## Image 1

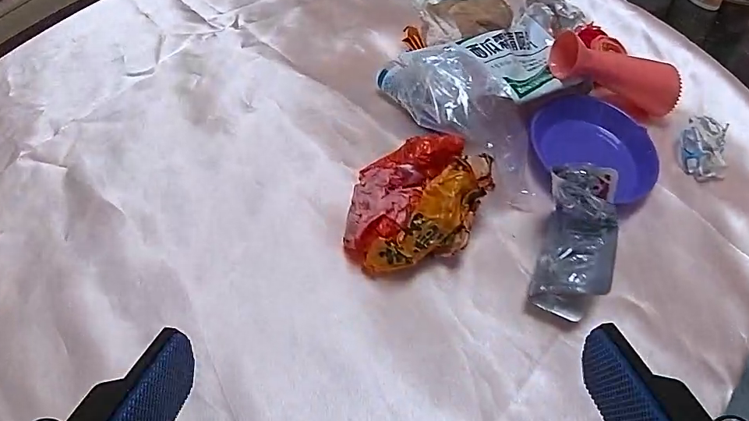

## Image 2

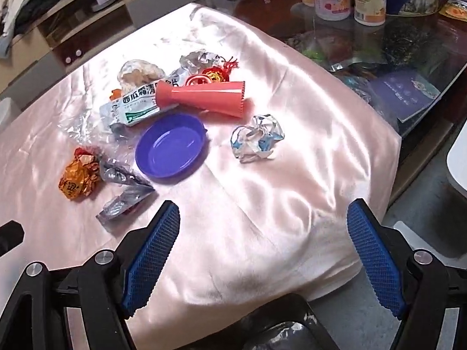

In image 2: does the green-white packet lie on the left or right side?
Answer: left
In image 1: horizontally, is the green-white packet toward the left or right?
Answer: right
